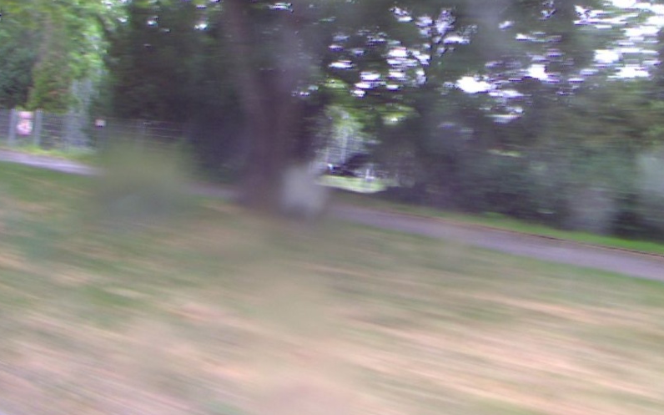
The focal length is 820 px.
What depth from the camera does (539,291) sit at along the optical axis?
725 centimetres

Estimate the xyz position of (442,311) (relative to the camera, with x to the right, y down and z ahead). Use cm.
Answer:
(90, 81, 662)

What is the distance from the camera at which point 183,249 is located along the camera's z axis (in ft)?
29.0

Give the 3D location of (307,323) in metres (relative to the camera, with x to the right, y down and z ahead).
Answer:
(-0.18, 0.84, 6.22)

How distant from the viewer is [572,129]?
18077 mm

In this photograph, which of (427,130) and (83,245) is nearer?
(83,245)

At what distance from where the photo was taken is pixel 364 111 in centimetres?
2484

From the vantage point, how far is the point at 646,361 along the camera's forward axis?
5468 mm

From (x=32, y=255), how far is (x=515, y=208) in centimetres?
1324

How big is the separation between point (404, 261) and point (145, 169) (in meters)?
17.6

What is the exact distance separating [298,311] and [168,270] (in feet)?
6.06

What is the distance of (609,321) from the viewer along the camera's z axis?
20.9ft

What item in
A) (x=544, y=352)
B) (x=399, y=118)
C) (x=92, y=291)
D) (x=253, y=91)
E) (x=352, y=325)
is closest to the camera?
(x=544, y=352)

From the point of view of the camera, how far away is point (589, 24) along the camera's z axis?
5618 millimetres

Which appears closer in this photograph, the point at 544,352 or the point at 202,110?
the point at 544,352

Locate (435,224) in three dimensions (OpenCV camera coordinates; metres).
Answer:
(2.06, 0.32, 16.14)

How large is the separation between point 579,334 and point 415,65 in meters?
15.6

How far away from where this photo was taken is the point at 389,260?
28.0ft

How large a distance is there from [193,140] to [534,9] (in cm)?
2046

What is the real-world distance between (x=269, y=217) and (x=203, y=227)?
3.07 feet

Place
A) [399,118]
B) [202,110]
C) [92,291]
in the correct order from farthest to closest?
[202,110]
[399,118]
[92,291]

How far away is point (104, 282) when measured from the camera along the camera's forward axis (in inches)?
293

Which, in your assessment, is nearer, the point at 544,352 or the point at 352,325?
the point at 544,352
